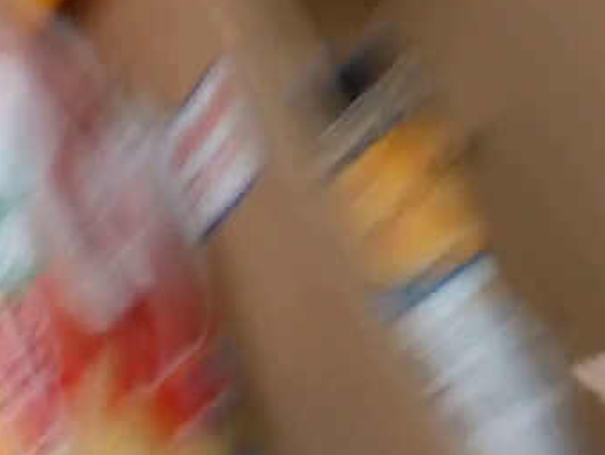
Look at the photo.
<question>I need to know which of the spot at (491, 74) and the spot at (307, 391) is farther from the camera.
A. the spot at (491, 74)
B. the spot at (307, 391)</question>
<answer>A. the spot at (491, 74)</answer>
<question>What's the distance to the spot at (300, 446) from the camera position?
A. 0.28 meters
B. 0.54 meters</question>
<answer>A. 0.28 meters</answer>
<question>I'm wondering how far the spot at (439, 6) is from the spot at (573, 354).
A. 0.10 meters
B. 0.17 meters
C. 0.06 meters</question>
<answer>B. 0.17 meters</answer>
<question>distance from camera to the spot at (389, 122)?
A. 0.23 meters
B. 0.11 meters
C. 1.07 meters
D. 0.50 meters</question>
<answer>D. 0.50 meters</answer>
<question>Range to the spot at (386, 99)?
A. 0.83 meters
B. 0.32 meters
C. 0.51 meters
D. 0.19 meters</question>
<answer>C. 0.51 meters</answer>
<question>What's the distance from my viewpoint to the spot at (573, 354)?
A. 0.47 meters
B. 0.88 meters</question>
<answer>A. 0.47 meters</answer>
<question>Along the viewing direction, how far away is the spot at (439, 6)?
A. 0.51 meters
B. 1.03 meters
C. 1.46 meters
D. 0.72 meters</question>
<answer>A. 0.51 meters</answer>
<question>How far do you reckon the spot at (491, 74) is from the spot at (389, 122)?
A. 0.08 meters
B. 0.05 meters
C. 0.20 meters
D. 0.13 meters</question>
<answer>B. 0.05 meters</answer>
